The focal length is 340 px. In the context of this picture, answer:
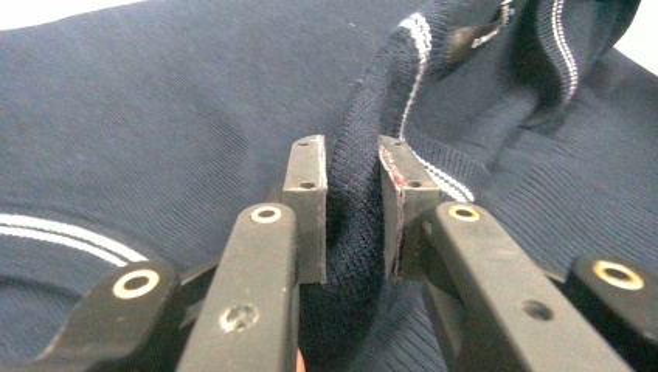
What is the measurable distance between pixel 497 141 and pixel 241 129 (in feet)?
0.476

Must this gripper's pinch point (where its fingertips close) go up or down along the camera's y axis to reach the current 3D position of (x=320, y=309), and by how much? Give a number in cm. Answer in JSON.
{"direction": "down", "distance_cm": 4.2}

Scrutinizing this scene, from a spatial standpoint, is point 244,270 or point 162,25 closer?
point 244,270

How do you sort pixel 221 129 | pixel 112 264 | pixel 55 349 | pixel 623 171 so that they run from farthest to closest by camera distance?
pixel 623 171, pixel 221 129, pixel 112 264, pixel 55 349

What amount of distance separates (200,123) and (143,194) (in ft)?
0.162

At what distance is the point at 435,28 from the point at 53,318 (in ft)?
0.595

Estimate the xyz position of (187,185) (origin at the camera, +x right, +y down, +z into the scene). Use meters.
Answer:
(-0.065, -0.001, 0.153)

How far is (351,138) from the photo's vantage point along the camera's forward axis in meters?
0.114

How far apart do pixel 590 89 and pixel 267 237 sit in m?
0.280

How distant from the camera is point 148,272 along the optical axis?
2.57 inches

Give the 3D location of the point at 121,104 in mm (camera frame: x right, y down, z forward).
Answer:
(-108, -43, 174)

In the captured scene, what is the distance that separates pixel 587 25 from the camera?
198 mm

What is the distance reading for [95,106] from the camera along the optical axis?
0.557 feet

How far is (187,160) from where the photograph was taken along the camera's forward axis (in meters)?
0.162

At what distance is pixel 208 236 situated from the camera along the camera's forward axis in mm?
140

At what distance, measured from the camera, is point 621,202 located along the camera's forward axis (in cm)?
19.0

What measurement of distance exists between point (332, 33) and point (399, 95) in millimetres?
130

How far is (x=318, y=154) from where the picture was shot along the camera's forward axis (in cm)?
10.9

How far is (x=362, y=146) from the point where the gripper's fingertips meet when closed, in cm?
1.2

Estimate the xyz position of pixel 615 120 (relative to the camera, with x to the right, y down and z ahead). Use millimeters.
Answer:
(199, -46, 232)

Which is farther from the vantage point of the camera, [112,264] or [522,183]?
[522,183]

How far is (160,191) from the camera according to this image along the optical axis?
0.149 metres

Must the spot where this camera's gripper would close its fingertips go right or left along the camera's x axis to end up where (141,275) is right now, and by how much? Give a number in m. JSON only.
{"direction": "left", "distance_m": 0.041}

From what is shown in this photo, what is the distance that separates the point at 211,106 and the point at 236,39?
2.55 inches

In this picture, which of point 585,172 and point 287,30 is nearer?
point 585,172

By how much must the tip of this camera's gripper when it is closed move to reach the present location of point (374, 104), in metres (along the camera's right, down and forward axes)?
(0.012, -0.025, 0.015)

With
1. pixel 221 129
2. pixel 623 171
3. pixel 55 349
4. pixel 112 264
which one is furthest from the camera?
pixel 623 171
